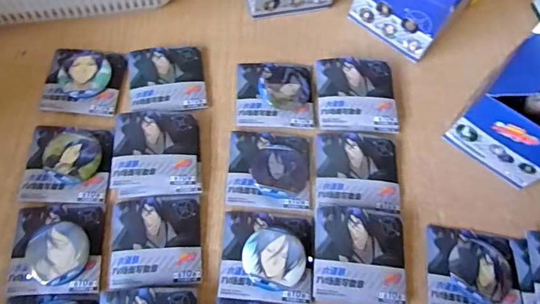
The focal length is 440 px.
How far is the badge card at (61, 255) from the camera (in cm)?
40.8
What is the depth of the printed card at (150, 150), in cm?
45.0
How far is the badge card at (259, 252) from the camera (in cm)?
41.1
